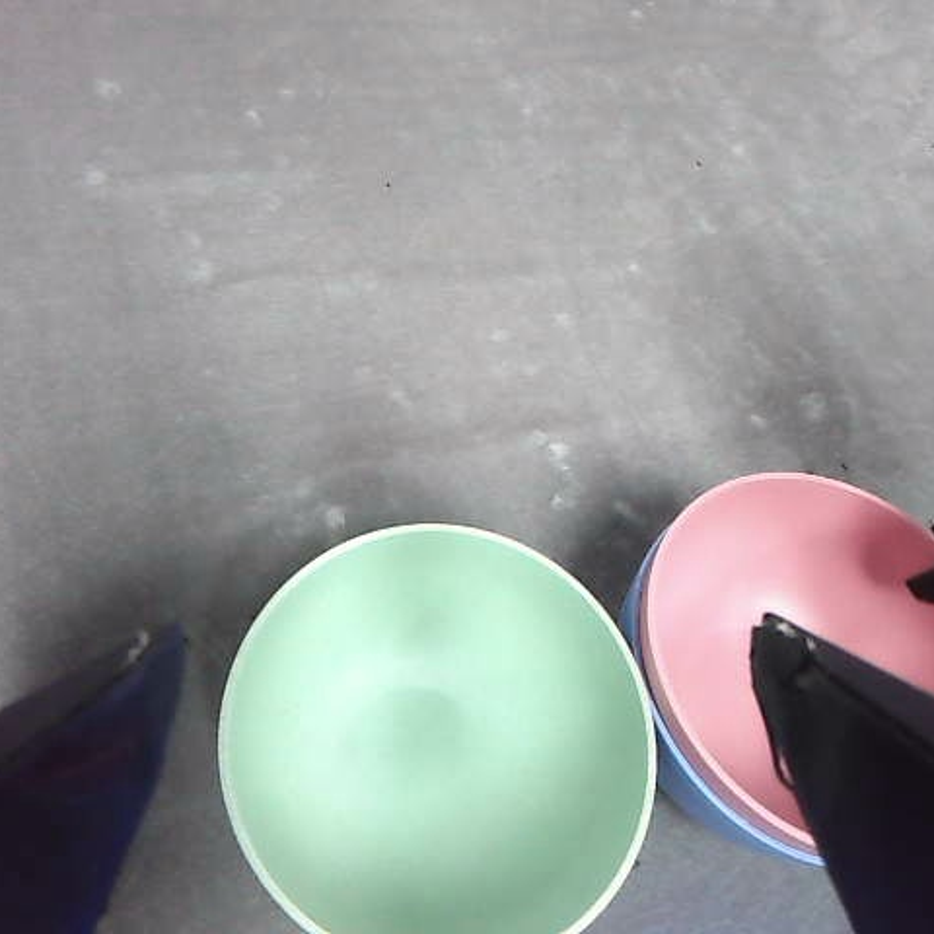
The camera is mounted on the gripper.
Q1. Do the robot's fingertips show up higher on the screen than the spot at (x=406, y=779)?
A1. yes

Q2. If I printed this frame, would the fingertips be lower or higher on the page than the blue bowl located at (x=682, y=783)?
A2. higher

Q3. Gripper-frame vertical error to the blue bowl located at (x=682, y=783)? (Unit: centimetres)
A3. 15.6 down

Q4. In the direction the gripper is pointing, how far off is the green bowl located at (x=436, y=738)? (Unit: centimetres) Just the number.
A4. 19.1

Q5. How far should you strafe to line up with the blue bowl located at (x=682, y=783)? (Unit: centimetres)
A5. 7.9 right

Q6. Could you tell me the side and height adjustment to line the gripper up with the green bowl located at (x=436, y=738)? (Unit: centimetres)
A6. 1.4 left; 16.3 down

